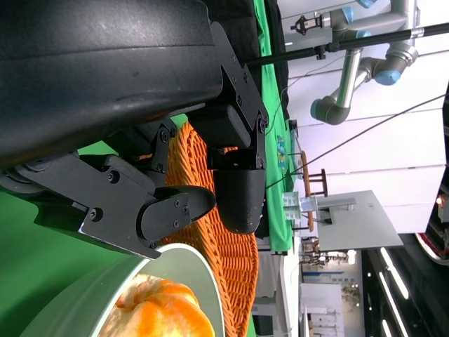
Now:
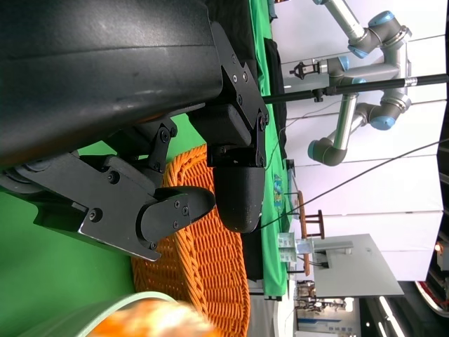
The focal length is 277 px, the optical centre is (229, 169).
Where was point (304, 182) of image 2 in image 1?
[307, 142]
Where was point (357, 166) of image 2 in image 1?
[360, 123]
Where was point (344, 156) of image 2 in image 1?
[347, 114]
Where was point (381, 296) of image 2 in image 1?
[382, 248]
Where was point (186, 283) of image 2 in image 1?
[201, 240]
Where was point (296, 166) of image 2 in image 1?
[299, 127]
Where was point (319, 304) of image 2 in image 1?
[323, 258]
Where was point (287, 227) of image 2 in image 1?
[291, 187]
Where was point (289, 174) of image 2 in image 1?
[292, 135]
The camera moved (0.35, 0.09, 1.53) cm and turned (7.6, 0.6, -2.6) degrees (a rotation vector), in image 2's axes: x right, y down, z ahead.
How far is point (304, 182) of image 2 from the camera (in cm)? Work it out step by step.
In image 1: (307, 142)
Lens distortion: small
Corrected for the turn = (307, 142) rotated by (-7.6, -0.6, 2.6) degrees = (304, 182)
Disparity in x = 304 - 304 = 0 px, too small to triangulate
Estimated depth ≈ 209.3 cm
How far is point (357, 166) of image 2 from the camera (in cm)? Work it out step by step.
In image 1: (360, 123)
Lens distortion: small
Corrected for the turn = (360, 123) rotated by (-7.6, -0.6, 2.6) degrees = (356, 166)
Disparity in x = 356 - 357 = -1 px, too small to triangulate
Estimated depth ≈ 195.7 cm
